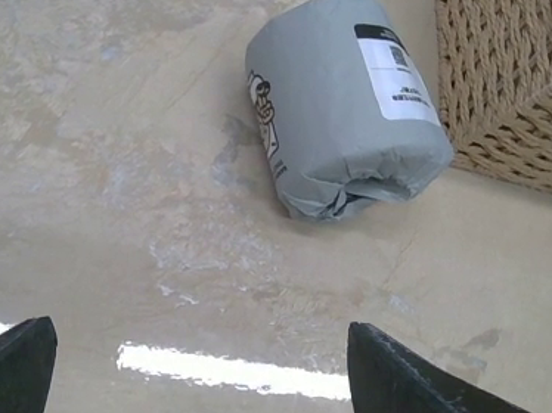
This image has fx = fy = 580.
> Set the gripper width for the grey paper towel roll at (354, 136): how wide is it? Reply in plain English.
roughly 0.106 metres
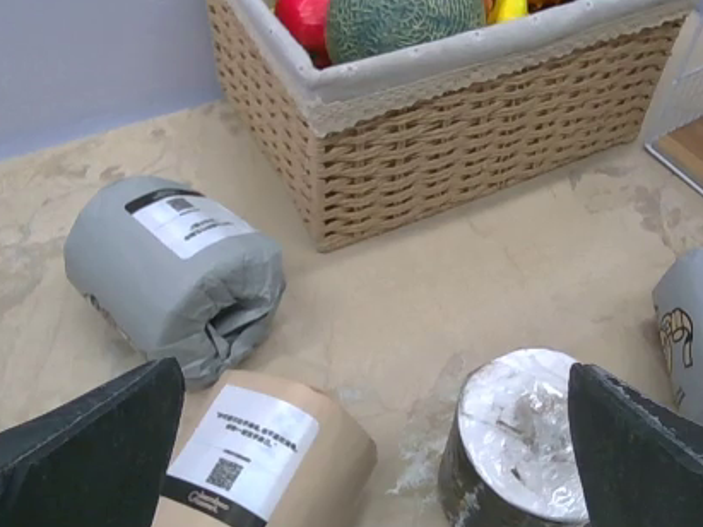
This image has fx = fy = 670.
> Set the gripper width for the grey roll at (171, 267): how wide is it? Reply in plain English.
roughly 0.147 metres
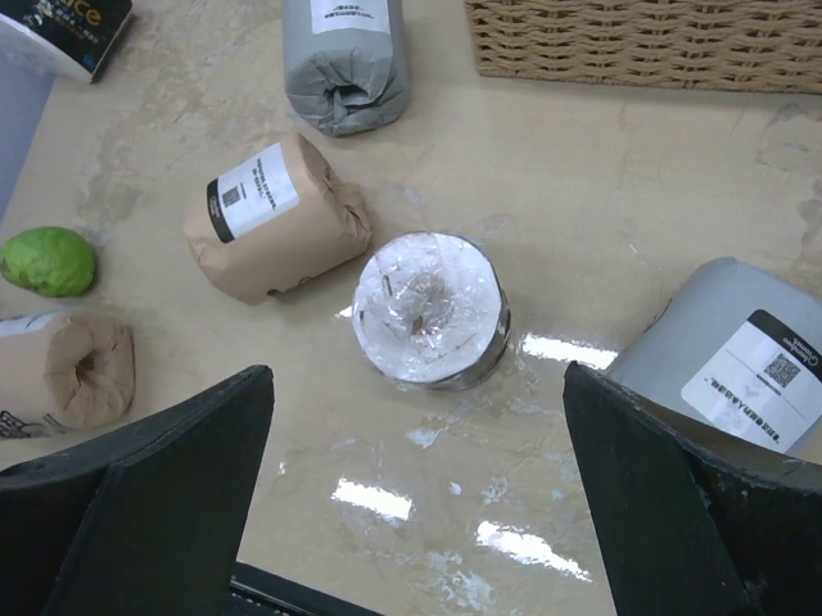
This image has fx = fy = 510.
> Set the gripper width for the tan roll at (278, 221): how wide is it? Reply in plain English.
roughly 0.135 metres
